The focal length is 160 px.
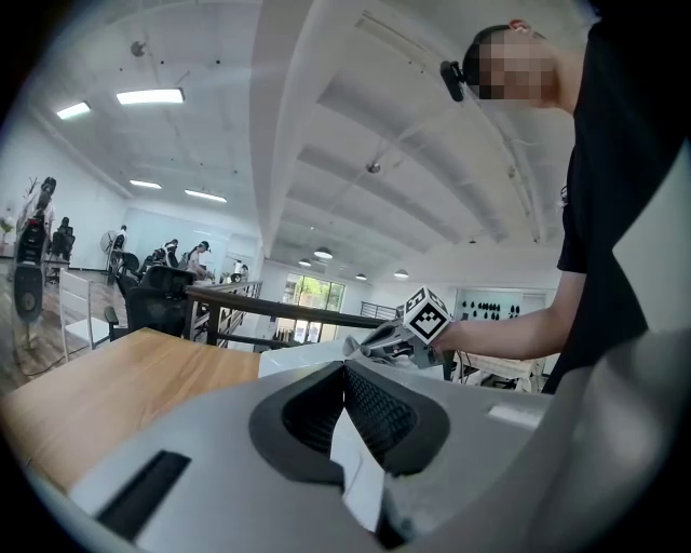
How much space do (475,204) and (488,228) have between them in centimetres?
99.0

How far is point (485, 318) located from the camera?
191.04 inches

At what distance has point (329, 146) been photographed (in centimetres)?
252.8

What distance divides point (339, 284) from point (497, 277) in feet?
17.76

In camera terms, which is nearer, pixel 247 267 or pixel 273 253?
pixel 247 267

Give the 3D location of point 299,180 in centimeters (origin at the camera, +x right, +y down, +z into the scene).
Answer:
(-111.5, -236.2, 358.0)

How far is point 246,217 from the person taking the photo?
14.897 feet

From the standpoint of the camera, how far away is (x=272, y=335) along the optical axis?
642.6 cm

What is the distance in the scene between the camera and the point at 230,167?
3158mm

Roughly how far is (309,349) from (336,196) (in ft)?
14.15

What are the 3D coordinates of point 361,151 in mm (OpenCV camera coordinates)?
(291, -2291, 2537)

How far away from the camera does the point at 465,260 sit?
4.75m

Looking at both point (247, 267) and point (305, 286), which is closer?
point (247, 267)

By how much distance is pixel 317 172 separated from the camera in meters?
3.24

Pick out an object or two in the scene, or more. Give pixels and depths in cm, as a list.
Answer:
- microwave [290,354]: 28.4 cm

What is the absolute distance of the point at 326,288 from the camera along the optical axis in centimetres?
596.8

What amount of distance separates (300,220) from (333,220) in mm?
1171

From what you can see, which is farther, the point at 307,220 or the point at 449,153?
the point at 307,220
